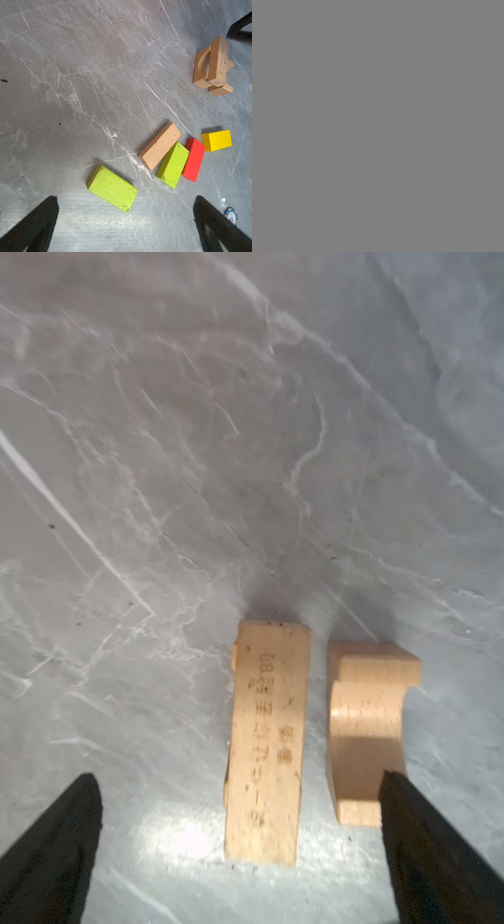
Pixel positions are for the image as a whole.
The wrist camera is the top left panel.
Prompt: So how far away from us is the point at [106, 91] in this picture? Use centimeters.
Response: 19.6

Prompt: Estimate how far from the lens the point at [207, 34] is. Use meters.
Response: 0.294

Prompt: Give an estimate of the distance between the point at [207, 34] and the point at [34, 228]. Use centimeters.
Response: 38.5

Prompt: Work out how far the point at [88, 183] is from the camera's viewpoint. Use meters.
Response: 0.173

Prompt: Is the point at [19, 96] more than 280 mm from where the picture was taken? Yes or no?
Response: no

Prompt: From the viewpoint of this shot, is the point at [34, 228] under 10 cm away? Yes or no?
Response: yes

